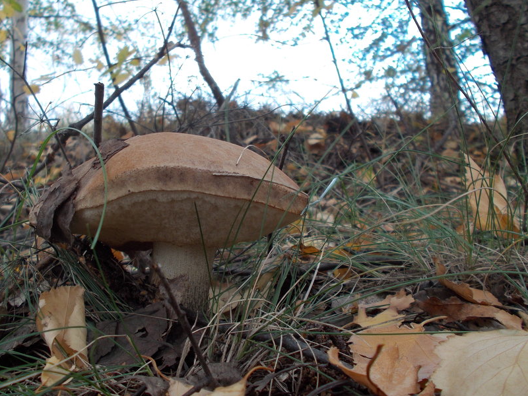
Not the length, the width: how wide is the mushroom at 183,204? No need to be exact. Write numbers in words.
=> Ten centimetres
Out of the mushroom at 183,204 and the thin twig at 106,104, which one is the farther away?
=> The thin twig
